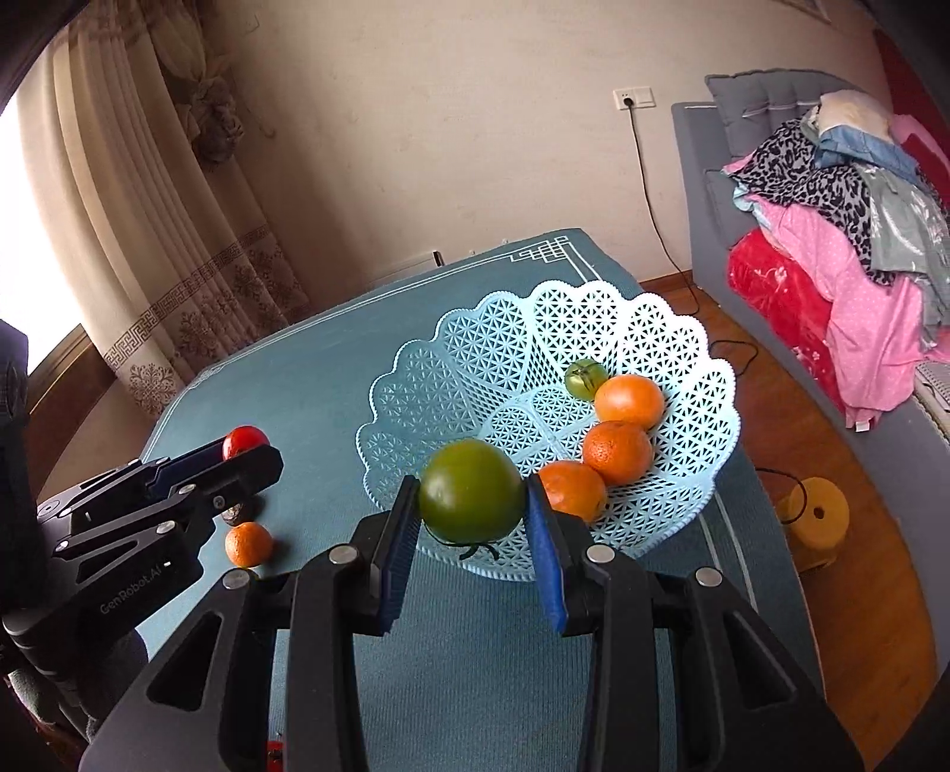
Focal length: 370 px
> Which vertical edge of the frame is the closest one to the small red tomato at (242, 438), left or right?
left
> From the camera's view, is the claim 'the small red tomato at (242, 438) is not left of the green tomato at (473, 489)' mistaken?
yes
